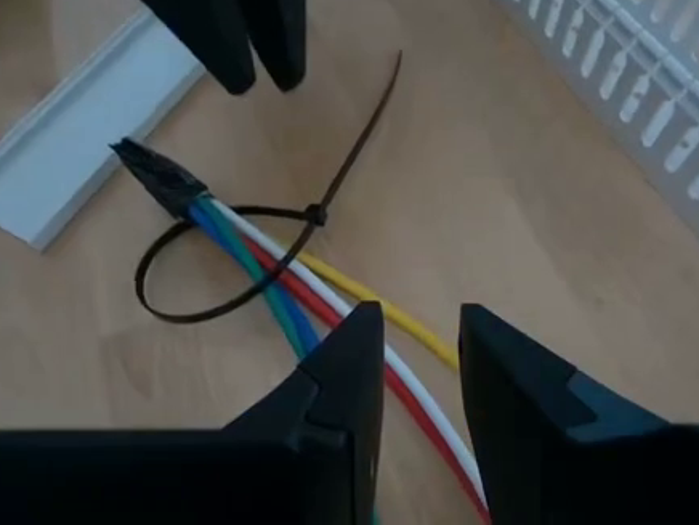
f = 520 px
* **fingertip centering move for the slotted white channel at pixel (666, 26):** 13 cm right, 6 cm up
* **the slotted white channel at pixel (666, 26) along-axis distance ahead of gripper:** 17 cm
